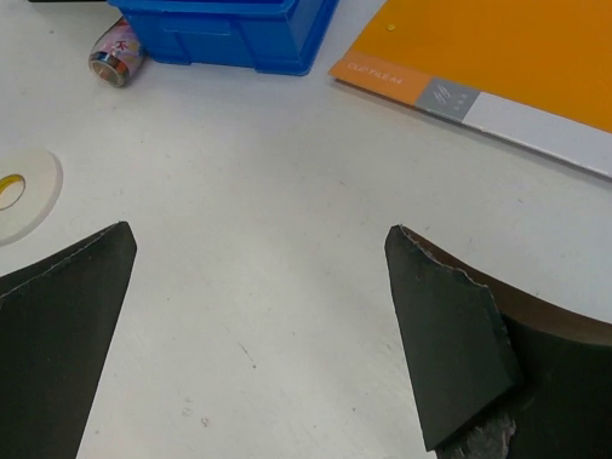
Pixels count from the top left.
Laterally, the white tape roll seen at column 16, row 191 lies away from the gripper tips by twenty-six centimetres to the left.
Horizontally, the thin orange plastic folder seen at column 538, row 26 is offset from the gripper to the right.
The gripper's remaining advance to be level with the white tape roll seen at column 16, row 191 is twenty-one centimetres.
Ignoring sideways offset, the thin orange plastic folder seen at column 538, row 26 is ahead of the fingertips along the approach axis by twenty-eight centimetres.
